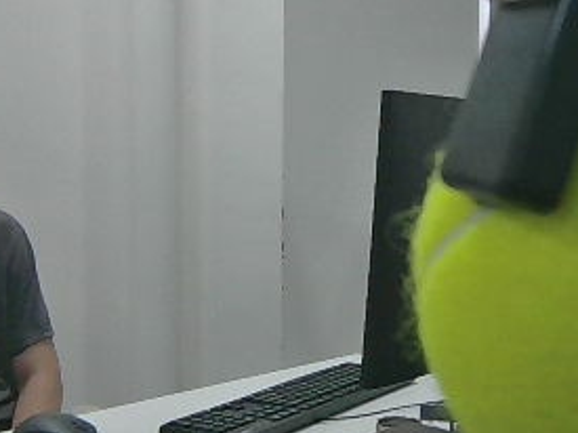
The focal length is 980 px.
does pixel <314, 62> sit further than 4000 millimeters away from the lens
nope
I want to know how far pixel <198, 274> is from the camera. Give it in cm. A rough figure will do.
approximately 259 centimeters
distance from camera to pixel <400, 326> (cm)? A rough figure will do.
approximately 105 centimeters
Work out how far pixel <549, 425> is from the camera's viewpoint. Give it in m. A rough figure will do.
approximately 0.12 meters
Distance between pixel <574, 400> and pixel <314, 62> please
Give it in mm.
approximately 2371 millimeters
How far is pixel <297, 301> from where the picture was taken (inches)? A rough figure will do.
approximately 96 inches
